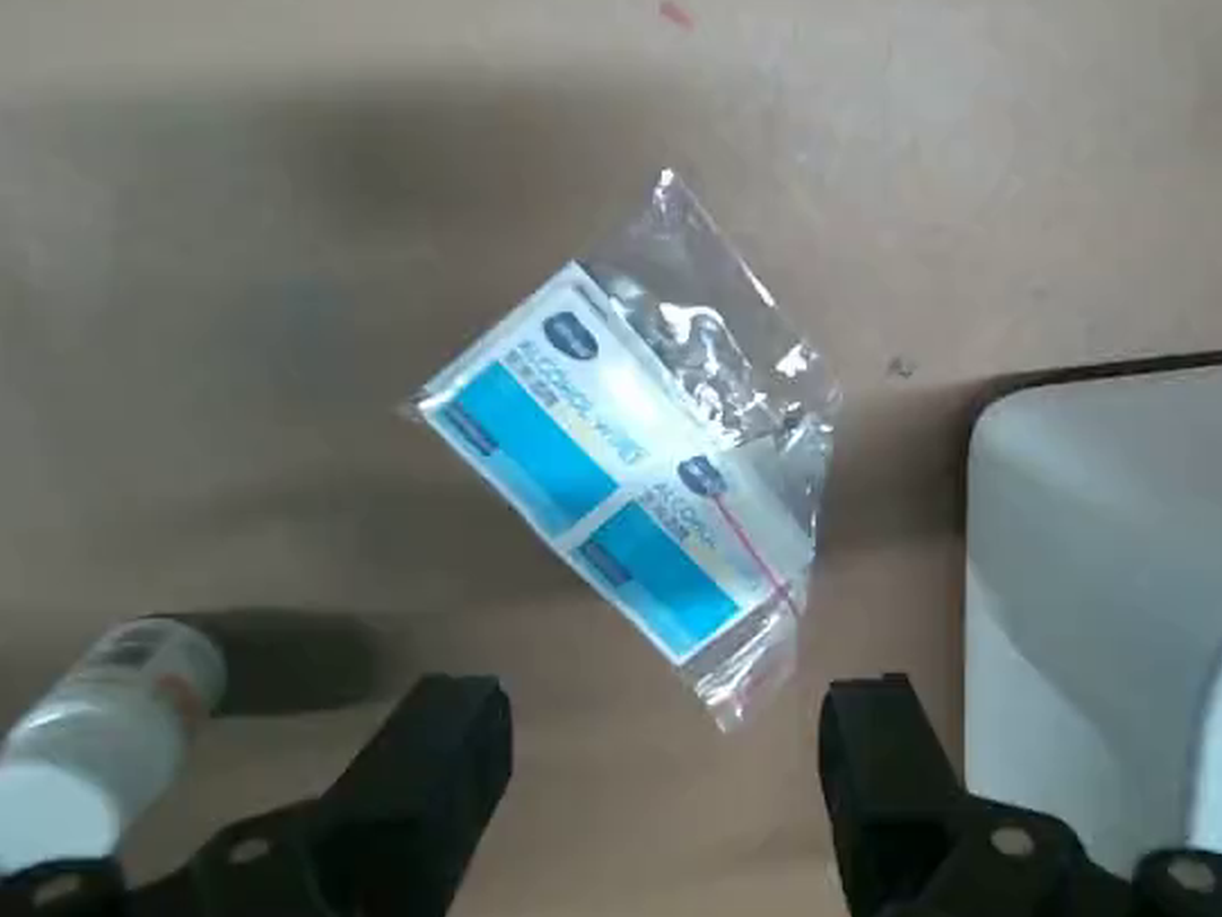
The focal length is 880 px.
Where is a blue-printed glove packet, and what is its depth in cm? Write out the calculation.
Position in the image: (649, 409)
Edge pixels: (540, 287), (807, 573)
Apparent span = √((807 − 540)² + (573 − 287)²) = 391 px
Physical span ≈ 10.7 cm
Depth = focal length × physical span / apparent span = 880 × 10.7 / 391 = 24.1 cm
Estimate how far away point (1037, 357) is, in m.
0.235
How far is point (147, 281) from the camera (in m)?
0.204
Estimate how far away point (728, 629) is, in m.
0.250
